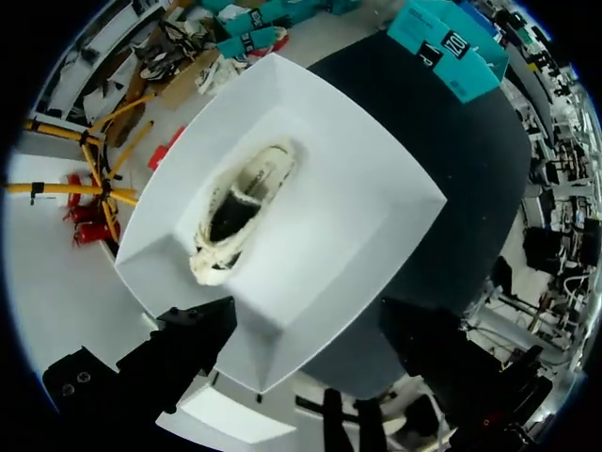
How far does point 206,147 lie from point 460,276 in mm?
595

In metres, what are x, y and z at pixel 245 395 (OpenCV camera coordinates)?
(-0.249, 0.657, 0.570)

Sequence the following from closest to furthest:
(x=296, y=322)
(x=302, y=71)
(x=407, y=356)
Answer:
(x=407, y=356) → (x=302, y=71) → (x=296, y=322)

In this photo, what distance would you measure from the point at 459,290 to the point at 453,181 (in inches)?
10.91

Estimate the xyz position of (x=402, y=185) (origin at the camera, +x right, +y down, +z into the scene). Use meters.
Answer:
(0.137, -0.067, 0.259)

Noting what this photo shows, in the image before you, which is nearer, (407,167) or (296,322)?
(407,167)

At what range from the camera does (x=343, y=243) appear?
1.126ft

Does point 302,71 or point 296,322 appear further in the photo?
point 296,322

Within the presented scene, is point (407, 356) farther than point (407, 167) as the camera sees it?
No

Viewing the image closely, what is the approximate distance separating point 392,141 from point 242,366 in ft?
1.204

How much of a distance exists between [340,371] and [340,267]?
0.887 feet

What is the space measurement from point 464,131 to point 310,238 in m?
0.485

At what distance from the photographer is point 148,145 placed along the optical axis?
95.6 centimetres

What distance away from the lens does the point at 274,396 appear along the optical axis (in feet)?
2.187

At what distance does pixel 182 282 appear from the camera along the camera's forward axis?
283 millimetres

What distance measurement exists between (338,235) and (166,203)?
0.284m

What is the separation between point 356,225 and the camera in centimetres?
34.1

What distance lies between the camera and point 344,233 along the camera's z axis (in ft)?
1.120

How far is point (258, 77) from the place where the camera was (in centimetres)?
19.5

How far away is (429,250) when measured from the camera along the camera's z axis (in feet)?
1.201

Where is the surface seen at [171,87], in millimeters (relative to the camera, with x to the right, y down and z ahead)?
(-937, -1000, 855)

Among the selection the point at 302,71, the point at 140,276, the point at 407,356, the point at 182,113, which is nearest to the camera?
the point at 407,356

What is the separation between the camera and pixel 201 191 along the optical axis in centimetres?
31.2
